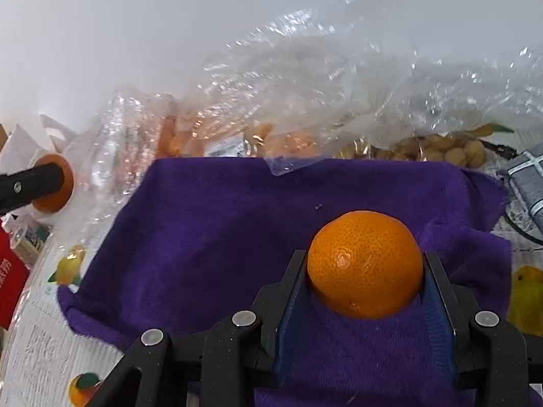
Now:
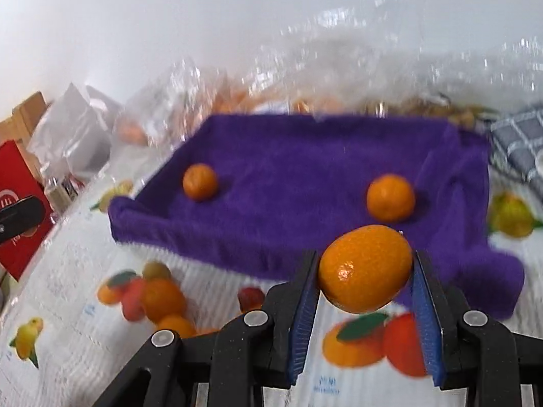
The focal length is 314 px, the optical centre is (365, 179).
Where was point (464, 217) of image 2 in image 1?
hidden
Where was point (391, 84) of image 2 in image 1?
[375, 114]
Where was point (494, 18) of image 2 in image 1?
[508, 11]
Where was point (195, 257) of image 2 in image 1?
hidden
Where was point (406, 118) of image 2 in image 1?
[397, 163]
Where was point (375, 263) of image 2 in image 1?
moved
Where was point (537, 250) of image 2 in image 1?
out of view
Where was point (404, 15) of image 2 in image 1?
[389, 16]
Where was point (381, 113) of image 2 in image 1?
[362, 155]
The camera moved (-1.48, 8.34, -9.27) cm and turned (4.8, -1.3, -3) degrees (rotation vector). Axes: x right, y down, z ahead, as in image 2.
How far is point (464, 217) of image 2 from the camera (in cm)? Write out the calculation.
Match in image 1: hidden, so can't triangulate
Depth by eye ≈ 24.0 cm
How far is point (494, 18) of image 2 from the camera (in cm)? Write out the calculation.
Match in image 1: (508, 11)
Lens distortion: too large to triangulate
Depth by eye ≈ 39.6 cm
